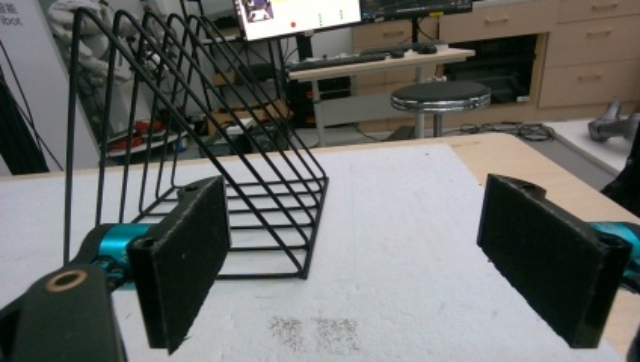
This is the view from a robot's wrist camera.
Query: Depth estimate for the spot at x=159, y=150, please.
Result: Roughly 287 cm
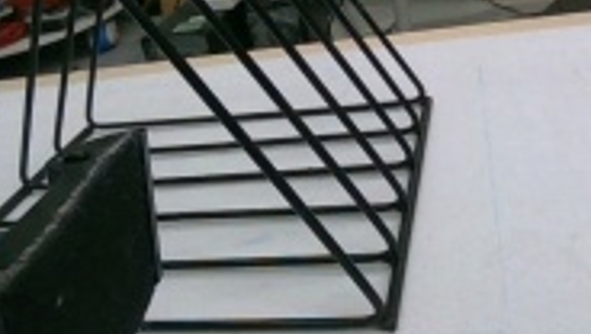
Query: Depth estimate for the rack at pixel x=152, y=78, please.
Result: Roughly 46 cm
